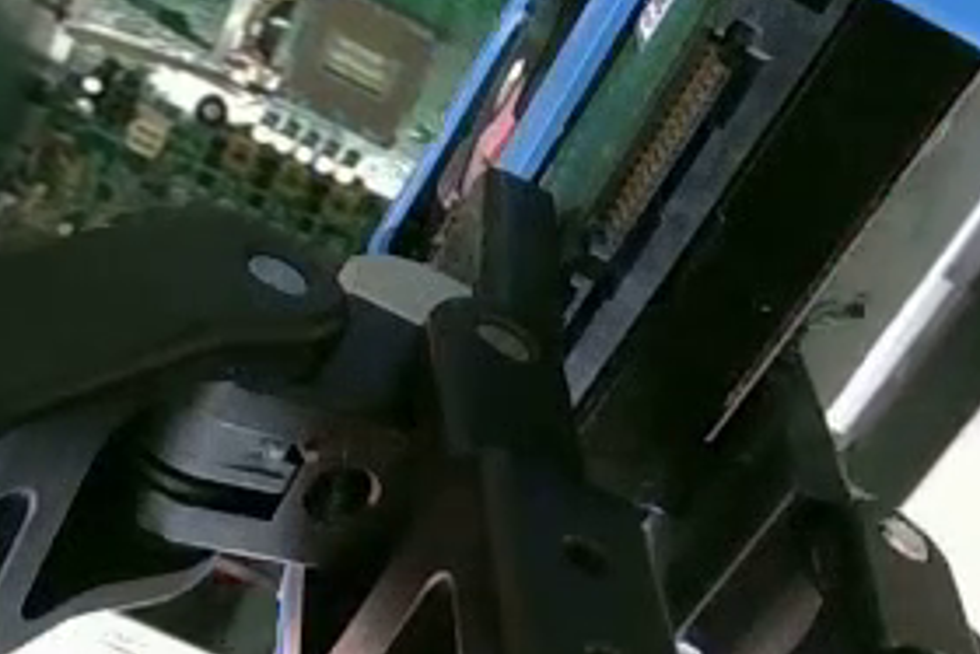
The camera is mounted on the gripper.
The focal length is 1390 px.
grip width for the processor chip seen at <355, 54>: 4.2 centimeters
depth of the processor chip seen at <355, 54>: 44.2 centimeters
